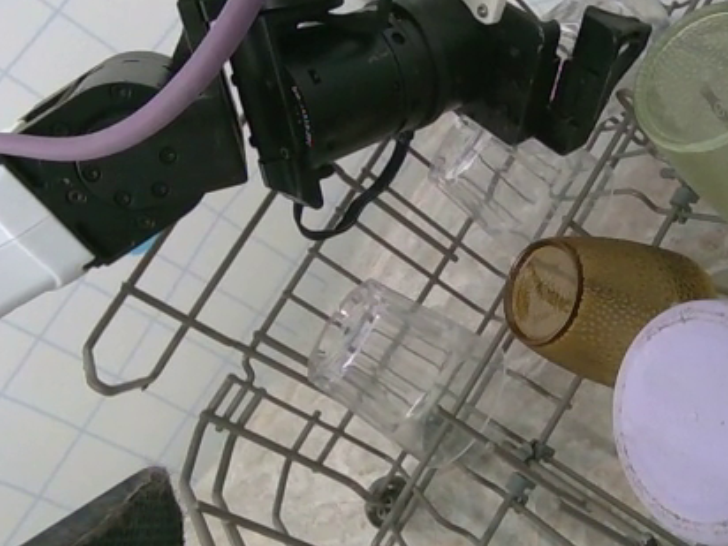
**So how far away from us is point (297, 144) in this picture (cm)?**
27.4 cm

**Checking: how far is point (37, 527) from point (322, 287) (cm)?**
38.6 cm

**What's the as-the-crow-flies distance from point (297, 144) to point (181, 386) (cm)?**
59.5 cm

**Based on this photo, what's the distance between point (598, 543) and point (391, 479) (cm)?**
16.0 cm

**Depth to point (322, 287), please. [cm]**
79.4 cm

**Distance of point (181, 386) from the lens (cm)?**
81.3 cm

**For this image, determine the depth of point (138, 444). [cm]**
80.4 cm

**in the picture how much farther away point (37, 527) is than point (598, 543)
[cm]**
42.9 cm

